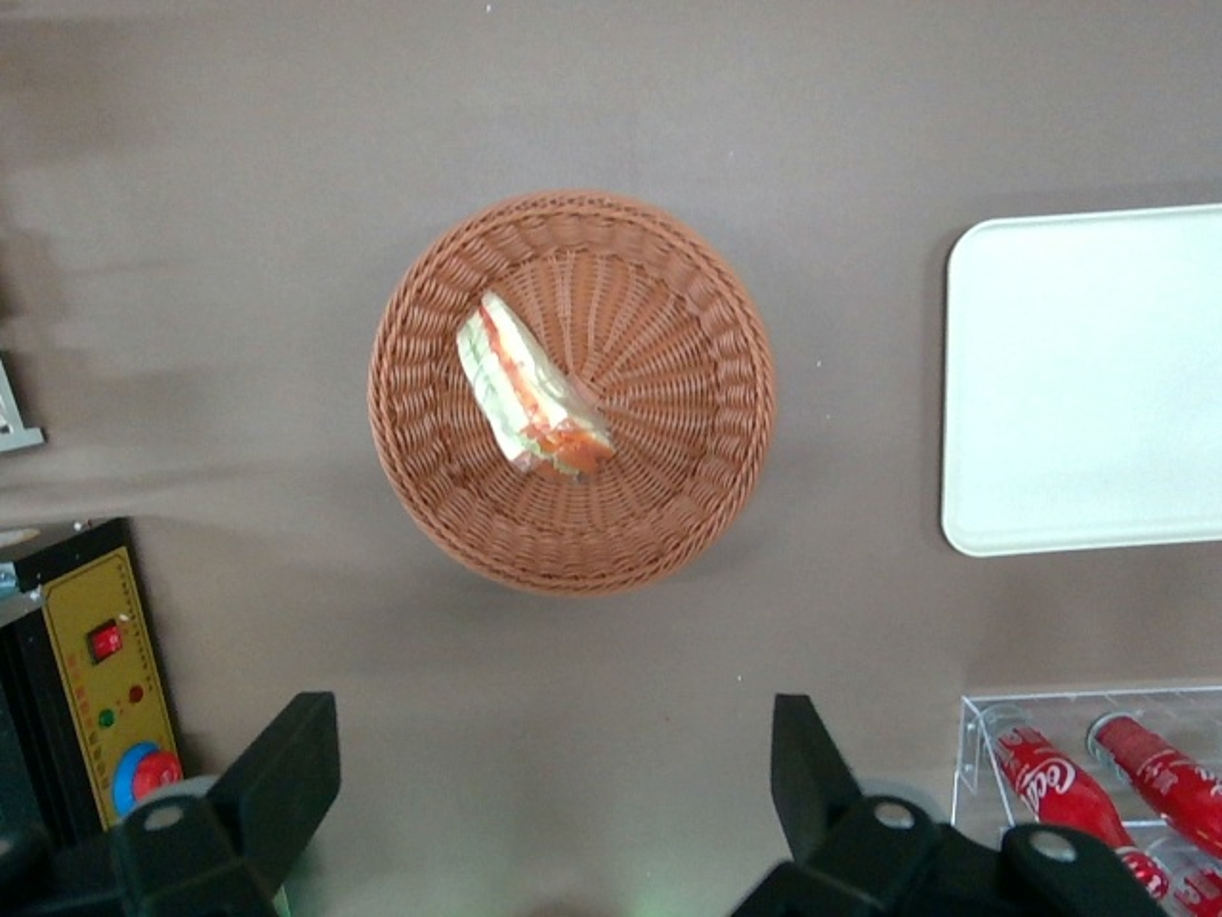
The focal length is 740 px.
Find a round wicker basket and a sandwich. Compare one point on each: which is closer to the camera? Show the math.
Round wicker basket: at (673, 501), depth ≈ 58.2 cm
Sandwich: at (531, 392), depth ≈ 48.0 cm
Depths: 48.0 < 58.2
Closer: sandwich
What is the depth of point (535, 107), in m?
0.54
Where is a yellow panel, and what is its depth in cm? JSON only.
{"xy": [100, 669], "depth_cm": 56.5}
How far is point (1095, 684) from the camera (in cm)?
64.1
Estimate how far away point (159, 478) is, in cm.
60.1
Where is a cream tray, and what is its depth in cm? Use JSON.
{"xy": [1089, 383], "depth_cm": 58.3}
